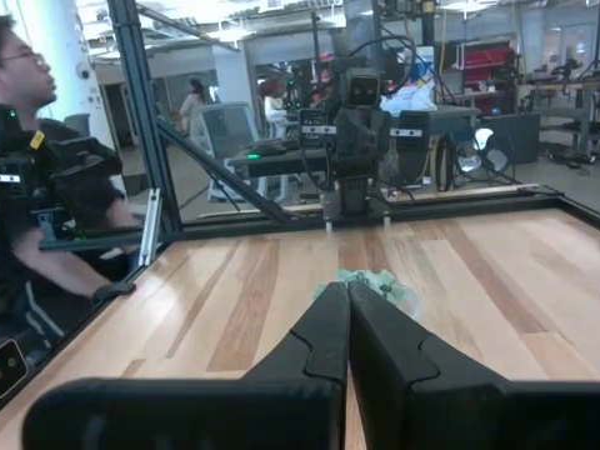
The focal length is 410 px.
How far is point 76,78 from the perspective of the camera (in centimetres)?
350.8

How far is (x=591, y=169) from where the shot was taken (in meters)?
3.969

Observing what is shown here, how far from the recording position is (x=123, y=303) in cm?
56.1

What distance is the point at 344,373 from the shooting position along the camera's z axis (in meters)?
0.062

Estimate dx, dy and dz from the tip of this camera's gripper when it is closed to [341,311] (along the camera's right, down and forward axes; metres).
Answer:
(-0.004, -0.001, -0.024)

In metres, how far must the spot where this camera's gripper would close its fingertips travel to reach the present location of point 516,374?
0.312

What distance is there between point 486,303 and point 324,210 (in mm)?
367

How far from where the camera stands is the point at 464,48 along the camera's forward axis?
3993 mm

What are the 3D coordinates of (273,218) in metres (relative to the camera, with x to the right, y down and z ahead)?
(-0.051, -0.013, 0.789)

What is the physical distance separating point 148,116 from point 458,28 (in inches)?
161.26

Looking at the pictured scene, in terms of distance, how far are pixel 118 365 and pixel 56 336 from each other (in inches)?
7.84

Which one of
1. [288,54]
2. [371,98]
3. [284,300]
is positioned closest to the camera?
[284,300]

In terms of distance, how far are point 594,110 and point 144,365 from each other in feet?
16.404

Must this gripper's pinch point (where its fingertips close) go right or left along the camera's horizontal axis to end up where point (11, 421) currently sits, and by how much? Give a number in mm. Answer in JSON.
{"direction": "left", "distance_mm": 271}

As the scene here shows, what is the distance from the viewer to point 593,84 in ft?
13.107

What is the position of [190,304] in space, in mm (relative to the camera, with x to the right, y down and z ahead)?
(-143, 104, 533)

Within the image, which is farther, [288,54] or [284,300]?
[288,54]

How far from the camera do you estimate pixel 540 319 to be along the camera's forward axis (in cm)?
41.3

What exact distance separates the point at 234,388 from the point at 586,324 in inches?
18.55

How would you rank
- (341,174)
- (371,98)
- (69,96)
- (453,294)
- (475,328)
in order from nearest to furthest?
1. (475,328)
2. (453,294)
3. (371,98)
4. (341,174)
5. (69,96)

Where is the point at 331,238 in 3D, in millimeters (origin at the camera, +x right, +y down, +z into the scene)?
(55, 23, 699)

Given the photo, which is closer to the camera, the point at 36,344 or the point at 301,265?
the point at 36,344

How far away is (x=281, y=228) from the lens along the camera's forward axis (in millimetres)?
775

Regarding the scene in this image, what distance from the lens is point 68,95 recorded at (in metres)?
3.518

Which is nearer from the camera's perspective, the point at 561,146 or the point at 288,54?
the point at 288,54

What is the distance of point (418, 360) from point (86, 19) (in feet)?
15.385

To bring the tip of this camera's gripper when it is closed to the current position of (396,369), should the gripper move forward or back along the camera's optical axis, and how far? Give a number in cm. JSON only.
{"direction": "back", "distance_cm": 4.5}
